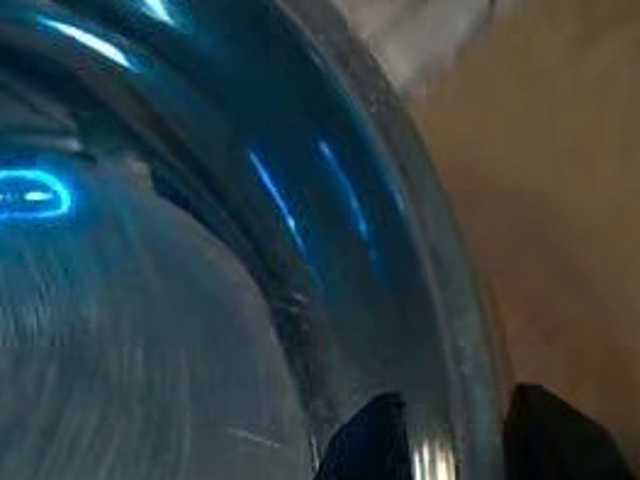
So how far away from us is the spot at (86, 298) in this picture (cm)?
About 14.2 cm.
between the spot at (256, 252) and the spot at (346, 40) which is further from camera
The spot at (256, 252), by depth.
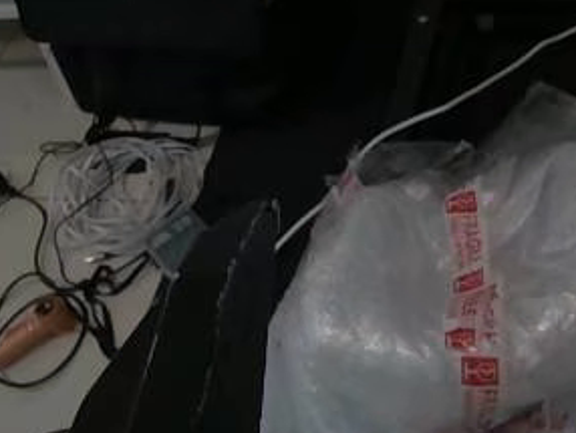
So how far away from us is the spot at (552, 371) in this picture (cm)?
About 66.9 cm.
between the spot at (164, 250) and the spot at (339, 413) which is further from camera
The spot at (164, 250), by depth.
